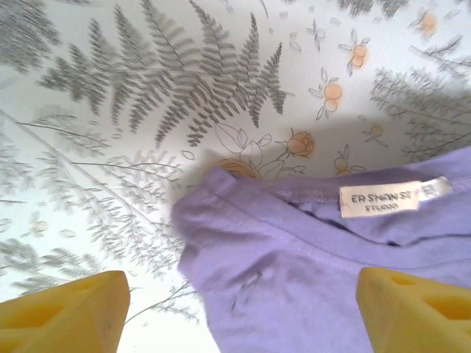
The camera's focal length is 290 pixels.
how much further forward from fingertips to the t-shirt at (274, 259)
(in cm) Tell me briefly.

5.7 centimetres ahead.

Right or left: which way to slide the gripper toward the t-shirt? Tell me briefly.

I'm going with right.

